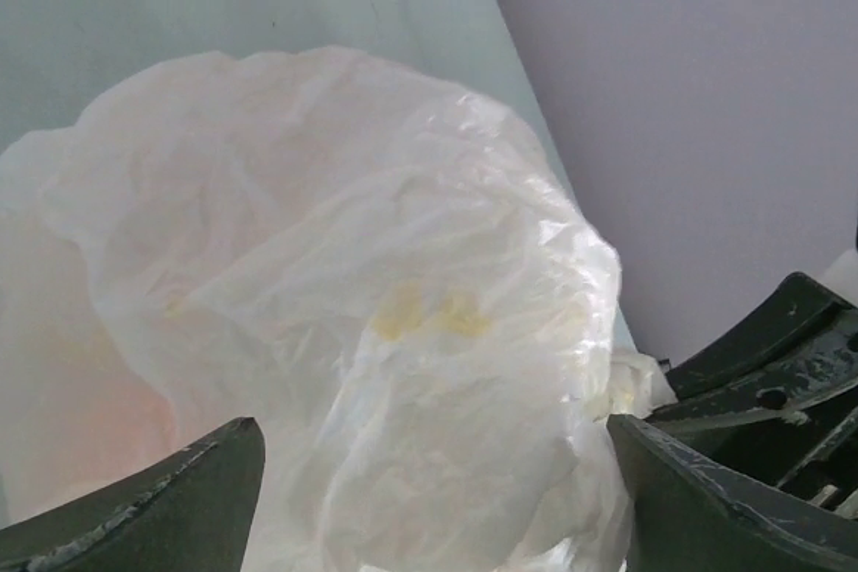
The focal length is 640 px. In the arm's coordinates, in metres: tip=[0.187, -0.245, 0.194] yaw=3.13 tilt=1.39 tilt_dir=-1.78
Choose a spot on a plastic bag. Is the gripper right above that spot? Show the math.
Plastic bag: pixel (392, 224)
Where the gripper would land: (431, 435)
Gap right in the image ≈ -0.021 m
Gap up in the image ≈ 0.046 m
Image right, in the arm's axes = (cos(yaw), sin(yaw)) = (cos(3.13), sin(3.13)) = (-1.000, 0.012)
Image up, in the arm's axes = (-sin(yaw), cos(yaw)) = (-0.012, -1.000)
Move = gap right · image right + gap up · image up = -0.021 · (-1.000, 0.012) + 0.046 · (-0.012, -1.000) = (0.020, -0.046) m
Target = tip + move = (0.187, -0.245) + (0.020, -0.046) = (0.207, -0.291) m
Distance to move = √(0.020² + (-0.046)²) = 0.050 m
Lined up (within 0.02 m)? 0.050 ≥ 0.02, so no
